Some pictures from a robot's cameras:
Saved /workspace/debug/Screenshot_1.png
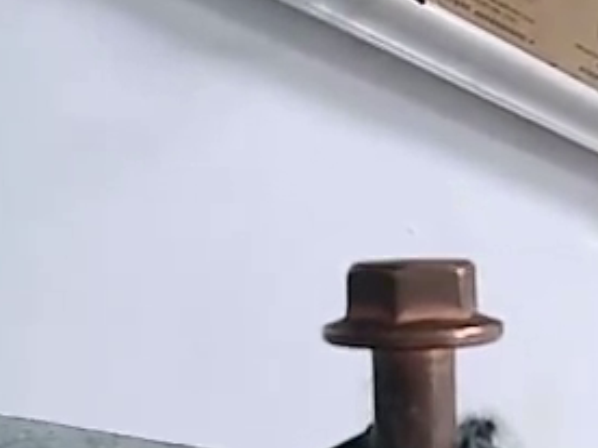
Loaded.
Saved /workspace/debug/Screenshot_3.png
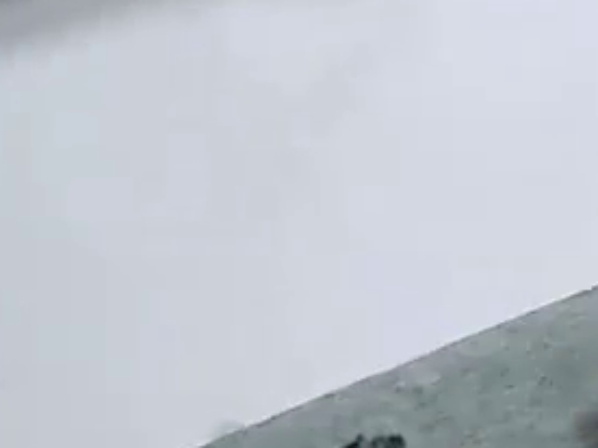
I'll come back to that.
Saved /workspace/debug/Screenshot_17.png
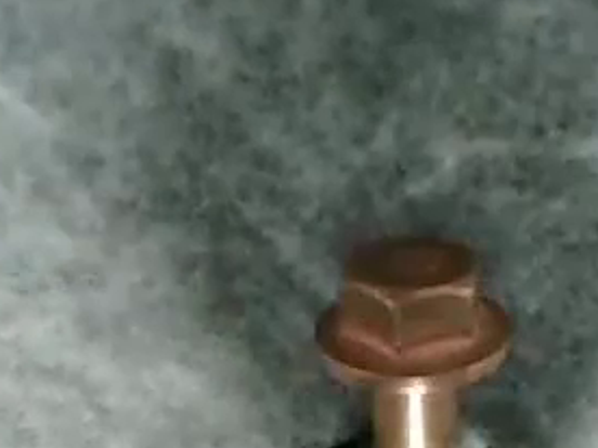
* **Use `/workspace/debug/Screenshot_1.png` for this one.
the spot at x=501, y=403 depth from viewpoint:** 65 centimeters.
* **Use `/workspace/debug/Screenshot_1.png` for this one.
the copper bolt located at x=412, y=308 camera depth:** 12 centimeters.
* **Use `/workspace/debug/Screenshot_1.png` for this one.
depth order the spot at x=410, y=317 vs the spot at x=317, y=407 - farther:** The spot at x=317, y=407.
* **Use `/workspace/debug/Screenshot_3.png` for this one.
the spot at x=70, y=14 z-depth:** 43 centimeters.
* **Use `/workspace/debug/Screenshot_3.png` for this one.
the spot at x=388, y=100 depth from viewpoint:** 47 centimeters.
